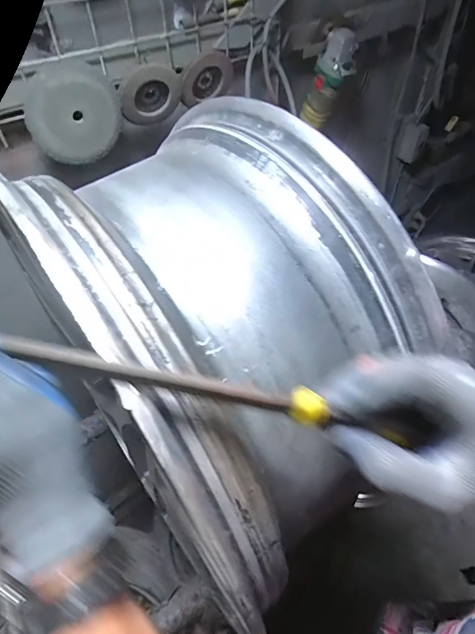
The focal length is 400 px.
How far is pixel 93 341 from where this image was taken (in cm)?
21.6

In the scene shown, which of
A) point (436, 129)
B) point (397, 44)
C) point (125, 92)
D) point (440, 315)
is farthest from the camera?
point (436, 129)

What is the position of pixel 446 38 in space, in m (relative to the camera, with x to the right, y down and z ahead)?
(0.456, -0.609, 0.884)

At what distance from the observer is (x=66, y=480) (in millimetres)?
203

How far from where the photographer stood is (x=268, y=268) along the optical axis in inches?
11.98

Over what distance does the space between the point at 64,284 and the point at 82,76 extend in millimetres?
425

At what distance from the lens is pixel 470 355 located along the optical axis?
0.880m

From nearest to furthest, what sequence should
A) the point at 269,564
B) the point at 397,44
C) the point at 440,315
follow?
1. the point at 269,564
2. the point at 440,315
3. the point at 397,44

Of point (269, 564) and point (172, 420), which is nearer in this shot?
point (172, 420)

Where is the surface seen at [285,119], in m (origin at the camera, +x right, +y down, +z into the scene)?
(0.040, -0.166, 0.339)

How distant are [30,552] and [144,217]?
0.227m

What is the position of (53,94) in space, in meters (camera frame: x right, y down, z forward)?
(-0.233, -0.281, 0.510)

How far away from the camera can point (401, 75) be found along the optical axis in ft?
3.000

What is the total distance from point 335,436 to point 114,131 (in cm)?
53.8

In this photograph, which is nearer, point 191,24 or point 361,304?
point 361,304

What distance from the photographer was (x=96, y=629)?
0.190 metres

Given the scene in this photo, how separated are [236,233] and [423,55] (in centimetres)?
105.0

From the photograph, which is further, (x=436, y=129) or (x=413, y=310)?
(x=436, y=129)

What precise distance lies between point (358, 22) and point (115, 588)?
0.962m

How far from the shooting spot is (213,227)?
0.315 meters

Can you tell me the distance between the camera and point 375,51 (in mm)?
849

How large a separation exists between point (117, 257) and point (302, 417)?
0.500 ft

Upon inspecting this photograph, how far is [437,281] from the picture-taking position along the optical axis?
3.291ft
